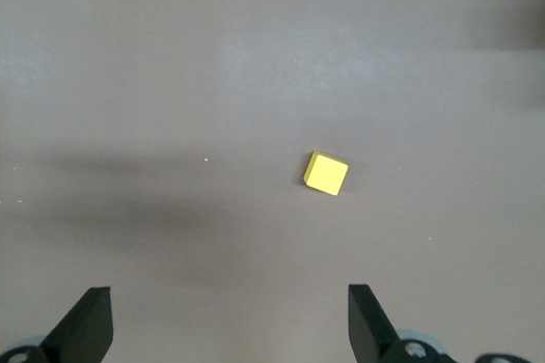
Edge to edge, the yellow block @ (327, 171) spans 5.5 centimetres.
